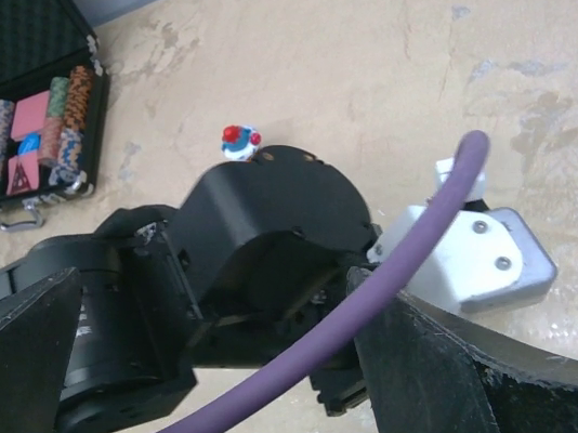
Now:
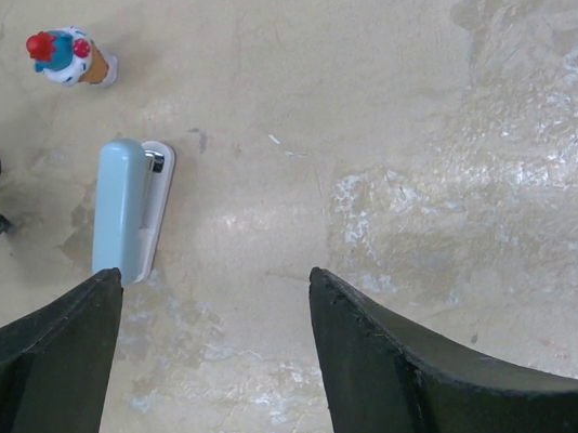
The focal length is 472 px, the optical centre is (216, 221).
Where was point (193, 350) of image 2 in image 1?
hidden
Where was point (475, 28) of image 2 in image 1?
[527, 153]
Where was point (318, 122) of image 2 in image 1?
[414, 204]
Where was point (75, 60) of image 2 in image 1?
[249, 145]
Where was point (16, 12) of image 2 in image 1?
[195, 116]
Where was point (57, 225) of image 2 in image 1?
hidden
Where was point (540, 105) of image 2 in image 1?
[572, 202]
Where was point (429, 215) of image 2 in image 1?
hidden
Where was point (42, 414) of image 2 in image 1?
on the gripper
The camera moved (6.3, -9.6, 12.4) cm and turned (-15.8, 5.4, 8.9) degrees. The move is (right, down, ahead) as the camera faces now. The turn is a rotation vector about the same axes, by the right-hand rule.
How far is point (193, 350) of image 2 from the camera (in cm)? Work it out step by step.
Match in image 1: hidden, so can't triangulate
Depth ≈ 34.3 cm
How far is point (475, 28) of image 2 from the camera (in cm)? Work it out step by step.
Match in image 1: (527, 153)
Lens distortion: small
Corrected for the turn = (527, 153) rotated by (15.8, -5.4, -8.9) degrees = (468, -28)
Shift in y = -28 - 28 = -56 px
Pixels from centre = -28 - 221 = -249 px
Depth = (focal length × move down - pixels from centre × move ahead) / shift = (472 × (-9.6) - (-249) × 12.4) / (-56) = (-4531.2 - (-3087.6)) / (-56) = -1443.6 / (-56) = 25.8 cm
